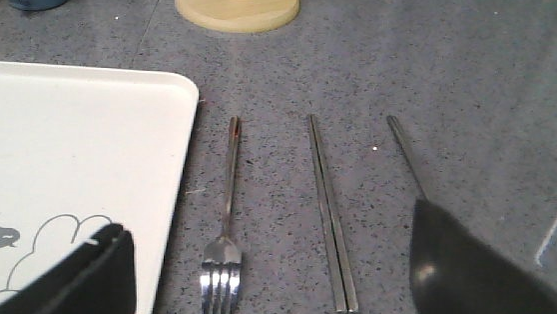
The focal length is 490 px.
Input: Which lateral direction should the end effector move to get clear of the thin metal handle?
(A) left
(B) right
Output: (A) left
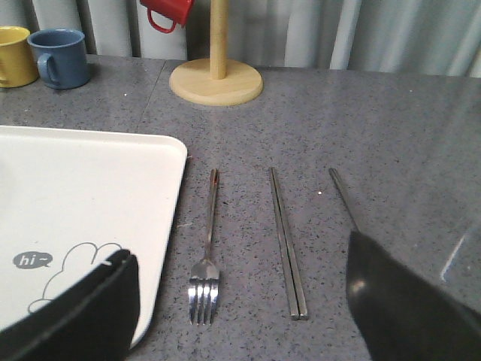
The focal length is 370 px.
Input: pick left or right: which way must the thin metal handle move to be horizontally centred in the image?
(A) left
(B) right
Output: (A) left
